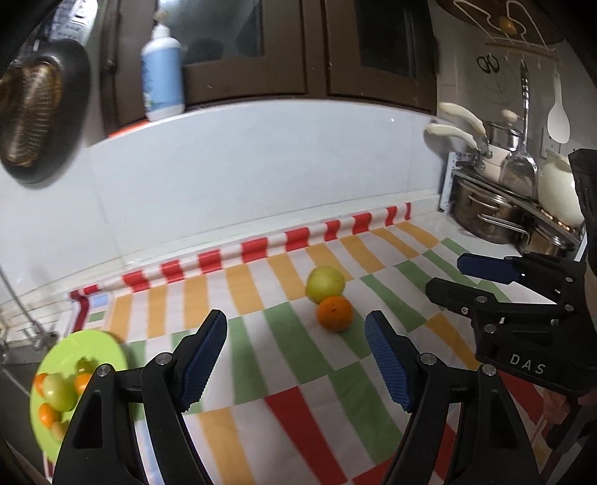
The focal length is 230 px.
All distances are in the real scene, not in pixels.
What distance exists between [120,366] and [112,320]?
0.378ft

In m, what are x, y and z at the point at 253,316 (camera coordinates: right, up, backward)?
(-0.053, -0.079, -0.278)

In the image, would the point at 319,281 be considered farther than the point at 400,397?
Yes

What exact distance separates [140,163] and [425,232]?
51.3 cm

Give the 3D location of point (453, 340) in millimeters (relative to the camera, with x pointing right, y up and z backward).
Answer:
(193, -106, -218)

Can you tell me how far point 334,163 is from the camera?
0.367 meters

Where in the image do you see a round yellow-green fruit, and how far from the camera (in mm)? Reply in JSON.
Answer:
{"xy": [325, 285], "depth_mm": 268}

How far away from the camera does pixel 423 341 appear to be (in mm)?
226

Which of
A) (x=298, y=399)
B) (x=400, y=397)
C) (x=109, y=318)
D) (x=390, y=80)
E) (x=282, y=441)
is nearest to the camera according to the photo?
(x=400, y=397)

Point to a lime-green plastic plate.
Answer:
[93, 346]

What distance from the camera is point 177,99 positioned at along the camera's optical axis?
0.236 metres

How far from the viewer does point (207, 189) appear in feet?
1.018

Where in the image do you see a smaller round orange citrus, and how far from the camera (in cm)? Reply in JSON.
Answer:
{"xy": [335, 314], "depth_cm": 23.8}

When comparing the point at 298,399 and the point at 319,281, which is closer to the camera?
the point at 298,399

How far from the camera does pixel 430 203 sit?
496 mm

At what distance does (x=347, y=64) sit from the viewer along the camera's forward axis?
1.068 ft

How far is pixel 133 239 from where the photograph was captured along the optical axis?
0.296 m

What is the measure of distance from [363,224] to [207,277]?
29.9 cm

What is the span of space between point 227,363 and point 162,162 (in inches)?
10.73

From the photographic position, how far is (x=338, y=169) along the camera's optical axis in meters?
0.376
